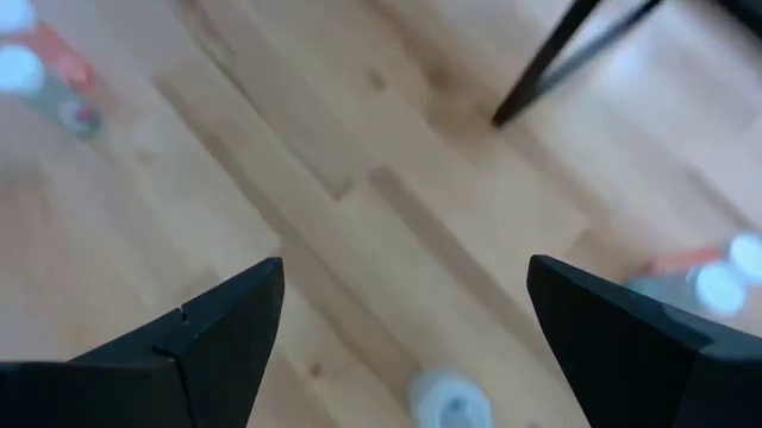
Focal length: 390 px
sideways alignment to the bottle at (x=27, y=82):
Left 19.6 centimetres
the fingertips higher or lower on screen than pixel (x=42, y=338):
Higher
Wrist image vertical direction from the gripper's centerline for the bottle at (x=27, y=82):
Up
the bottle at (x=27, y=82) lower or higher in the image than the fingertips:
Higher
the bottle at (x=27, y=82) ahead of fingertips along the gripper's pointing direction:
11.7 centimetres
